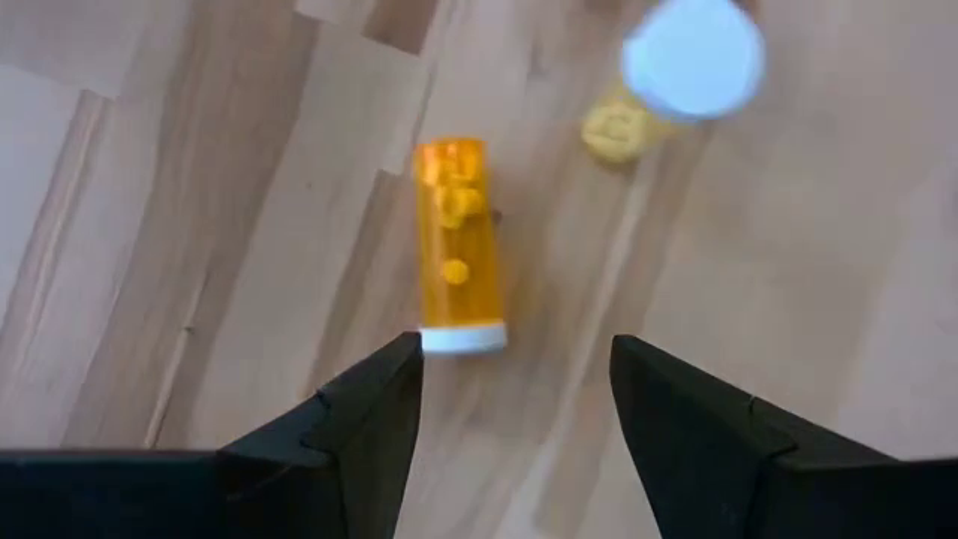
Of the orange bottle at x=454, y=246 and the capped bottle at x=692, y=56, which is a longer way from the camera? orange bottle
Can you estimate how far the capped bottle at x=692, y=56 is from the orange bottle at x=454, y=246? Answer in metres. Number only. 0.075
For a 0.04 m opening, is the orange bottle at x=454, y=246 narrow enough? Yes.
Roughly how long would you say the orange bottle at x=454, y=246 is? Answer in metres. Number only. 0.062
